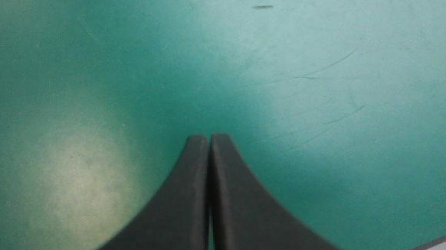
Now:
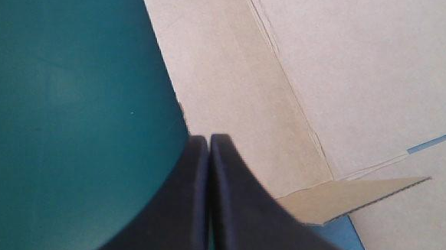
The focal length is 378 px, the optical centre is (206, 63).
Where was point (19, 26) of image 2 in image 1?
out of view
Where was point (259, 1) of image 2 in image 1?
out of view
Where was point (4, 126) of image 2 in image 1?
out of view
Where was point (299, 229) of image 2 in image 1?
on the gripper
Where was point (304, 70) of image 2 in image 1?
out of view
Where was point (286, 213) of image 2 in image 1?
on the gripper
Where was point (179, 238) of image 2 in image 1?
on the gripper
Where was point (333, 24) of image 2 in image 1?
out of view
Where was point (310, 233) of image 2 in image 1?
on the gripper
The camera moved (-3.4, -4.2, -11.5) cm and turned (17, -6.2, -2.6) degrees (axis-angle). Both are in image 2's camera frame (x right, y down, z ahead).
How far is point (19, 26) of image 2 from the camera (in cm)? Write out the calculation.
In image 1: out of view, so can't triangulate
Estimated depth ~ 39.1 cm
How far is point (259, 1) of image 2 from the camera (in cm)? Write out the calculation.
In image 1: out of view, so can't triangulate
Estimated depth ~ 35.3 cm
